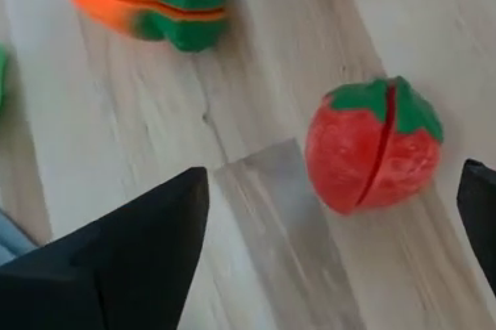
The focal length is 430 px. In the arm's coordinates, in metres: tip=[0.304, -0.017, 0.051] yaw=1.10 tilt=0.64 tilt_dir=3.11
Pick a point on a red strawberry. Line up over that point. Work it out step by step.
Red strawberry: at (372, 146)
Spot straight below the gripper: (349, 188)
Offset right in the picture ≈ 0.009 m
Offset up in the picture ≈ 0.011 m
Picture right, in the arm's axes = (cos(yaw), sin(yaw)) = (cos(1.10), sin(1.10)) = (0.454, 0.891)
Picture up, in the arm's axes = (-sin(yaw), cos(yaw)) = (-0.891, 0.454)
Move = offset right · picture right + offset up · picture up = 0.009 · (0.454, 0.891) + 0.011 · (-0.891, 0.454) = (-0.006, 0.013) m
Target = tip + move = (0.304, -0.017) + (-0.006, 0.013) = (0.298, -0.004) m
Distance to move = √((-0.006)² + 0.013²) = 0.014 m
Lined up before the move (within 0.02 m)? 0.014 < 0.02, so yes
